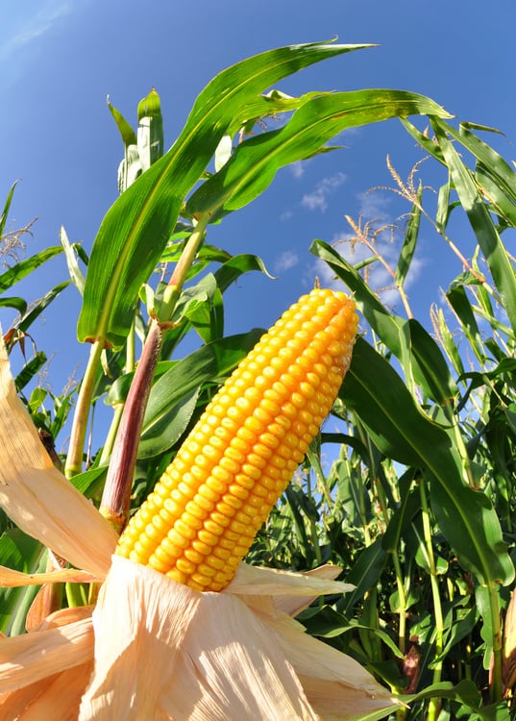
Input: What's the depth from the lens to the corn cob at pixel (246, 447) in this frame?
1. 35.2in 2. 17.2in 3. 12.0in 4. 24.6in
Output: 3
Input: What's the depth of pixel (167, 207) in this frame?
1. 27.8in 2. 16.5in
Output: 2
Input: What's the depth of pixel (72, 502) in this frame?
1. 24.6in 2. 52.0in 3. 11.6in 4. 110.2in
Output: 3
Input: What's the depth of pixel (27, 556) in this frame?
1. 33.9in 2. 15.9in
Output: 2
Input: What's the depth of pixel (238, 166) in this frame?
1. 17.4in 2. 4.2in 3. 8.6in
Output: 1
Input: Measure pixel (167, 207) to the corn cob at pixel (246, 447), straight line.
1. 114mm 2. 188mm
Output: 2
